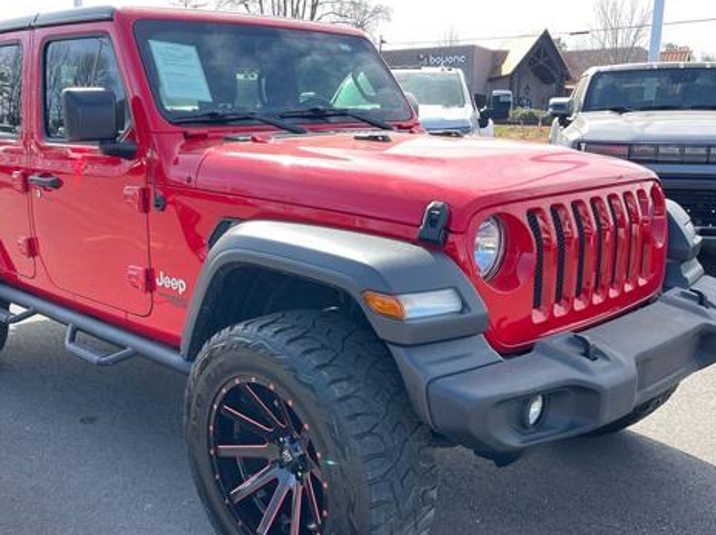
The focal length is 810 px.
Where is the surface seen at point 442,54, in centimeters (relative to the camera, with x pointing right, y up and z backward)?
(465, 1184, -4598)

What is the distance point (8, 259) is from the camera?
4.38 m

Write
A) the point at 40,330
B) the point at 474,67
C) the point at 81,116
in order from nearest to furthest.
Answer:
the point at 81,116, the point at 40,330, the point at 474,67

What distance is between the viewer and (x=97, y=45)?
11.5 ft

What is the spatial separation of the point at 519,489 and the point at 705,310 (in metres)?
1.07

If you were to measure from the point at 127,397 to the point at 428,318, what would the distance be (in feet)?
9.08

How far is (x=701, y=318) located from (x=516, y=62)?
4366 centimetres

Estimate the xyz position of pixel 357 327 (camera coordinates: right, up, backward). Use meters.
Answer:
(0.00, -0.19, -2.57)

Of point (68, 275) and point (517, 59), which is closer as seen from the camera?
point (68, 275)

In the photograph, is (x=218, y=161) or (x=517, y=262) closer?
(x=517, y=262)

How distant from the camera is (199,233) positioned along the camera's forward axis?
3.07 metres

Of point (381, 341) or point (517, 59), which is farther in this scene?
point (517, 59)

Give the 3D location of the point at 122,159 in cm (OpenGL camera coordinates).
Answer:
(-98, 45, -334)

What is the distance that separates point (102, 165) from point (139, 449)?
138 centimetres

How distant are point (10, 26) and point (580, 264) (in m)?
3.11

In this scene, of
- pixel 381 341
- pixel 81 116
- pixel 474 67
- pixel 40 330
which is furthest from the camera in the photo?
pixel 474 67

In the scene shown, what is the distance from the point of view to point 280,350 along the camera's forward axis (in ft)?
8.07

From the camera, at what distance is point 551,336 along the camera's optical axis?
104 inches

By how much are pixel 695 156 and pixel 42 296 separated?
5.19 metres

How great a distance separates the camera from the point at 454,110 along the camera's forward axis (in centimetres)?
1131

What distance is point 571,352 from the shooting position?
2.48m

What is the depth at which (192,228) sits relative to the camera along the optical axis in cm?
309

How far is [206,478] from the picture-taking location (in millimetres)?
2814
